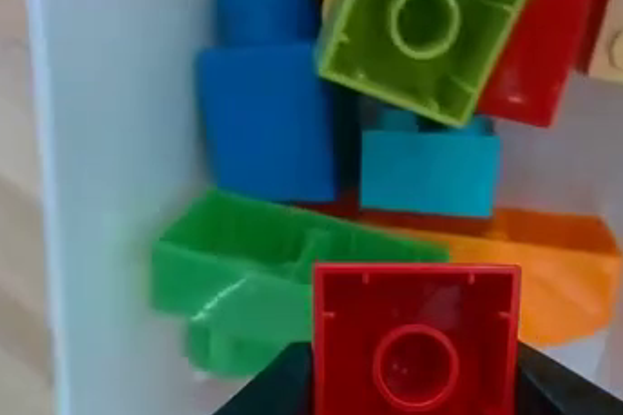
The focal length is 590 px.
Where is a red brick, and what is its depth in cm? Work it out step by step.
Pixel: (413, 368)
Edge pixels: (314, 368), (515, 371)
Apparent span = sqrt((515 - 314)^2 + (371 - 368)^2) = 201 px
Actual span ≈ 3.1 cm
Depth = focal length * actual span / apparent span = 590 * 3.1 / 201 = 9.1 cm
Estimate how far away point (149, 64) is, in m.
0.13
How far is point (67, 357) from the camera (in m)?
0.12
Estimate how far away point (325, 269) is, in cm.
9.1
